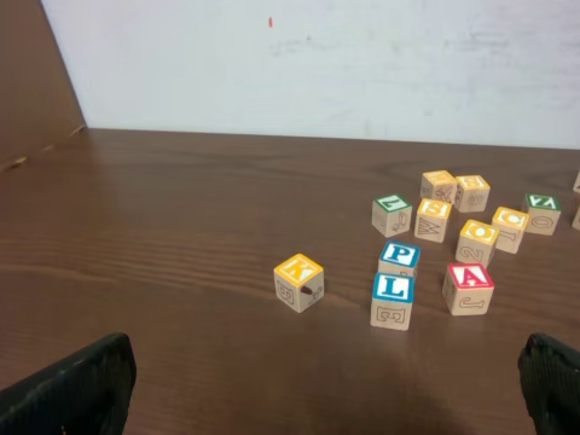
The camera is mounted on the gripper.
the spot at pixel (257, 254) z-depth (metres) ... 0.388
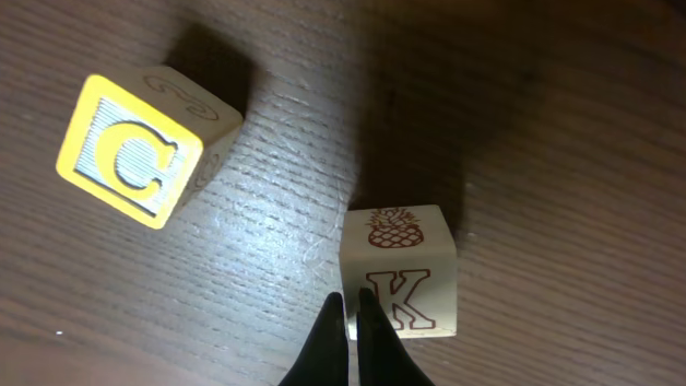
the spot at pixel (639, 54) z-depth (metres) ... 0.096
